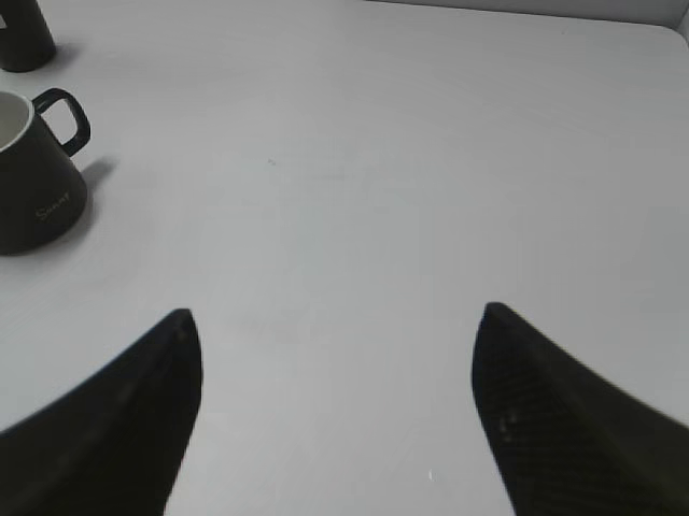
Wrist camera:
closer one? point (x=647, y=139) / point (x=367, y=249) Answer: Point (x=367, y=249)
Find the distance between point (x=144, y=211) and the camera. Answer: 42.3 cm
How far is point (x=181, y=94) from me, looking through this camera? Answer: 51.8 cm
